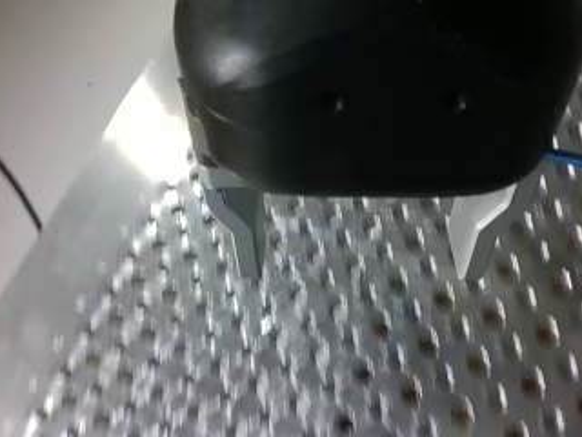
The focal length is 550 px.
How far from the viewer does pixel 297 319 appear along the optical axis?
241 millimetres

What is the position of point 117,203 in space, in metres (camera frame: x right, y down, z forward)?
(-0.092, -0.008, 0.301)

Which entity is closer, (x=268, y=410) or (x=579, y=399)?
(x=579, y=399)

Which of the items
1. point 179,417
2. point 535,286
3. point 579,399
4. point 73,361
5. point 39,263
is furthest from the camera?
point 39,263

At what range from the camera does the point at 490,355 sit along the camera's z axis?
0.692ft

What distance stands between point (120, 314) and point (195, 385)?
5.5 centimetres

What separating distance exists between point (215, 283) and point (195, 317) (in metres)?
0.018

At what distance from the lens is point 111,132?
326 millimetres

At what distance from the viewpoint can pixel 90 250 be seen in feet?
0.957

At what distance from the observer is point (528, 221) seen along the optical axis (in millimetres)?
229

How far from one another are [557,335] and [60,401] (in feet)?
0.708

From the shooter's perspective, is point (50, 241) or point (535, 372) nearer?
point (535, 372)

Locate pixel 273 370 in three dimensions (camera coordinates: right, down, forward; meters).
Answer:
(-0.007, 0.064, 0.234)

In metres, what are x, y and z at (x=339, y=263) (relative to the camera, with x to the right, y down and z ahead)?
(0.022, 0.020, 0.246)

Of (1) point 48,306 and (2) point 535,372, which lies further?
(1) point 48,306

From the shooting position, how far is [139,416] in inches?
9.56

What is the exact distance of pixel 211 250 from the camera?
27.0 cm

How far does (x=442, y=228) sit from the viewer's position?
239 mm

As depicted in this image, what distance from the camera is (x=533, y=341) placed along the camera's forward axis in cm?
20.9

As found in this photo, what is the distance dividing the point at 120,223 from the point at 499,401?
0.659 feet

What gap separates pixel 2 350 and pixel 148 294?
0.079 meters

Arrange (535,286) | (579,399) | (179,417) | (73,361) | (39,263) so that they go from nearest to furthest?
(579,399)
(535,286)
(179,417)
(73,361)
(39,263)

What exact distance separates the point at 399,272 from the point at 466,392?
0.182 feet
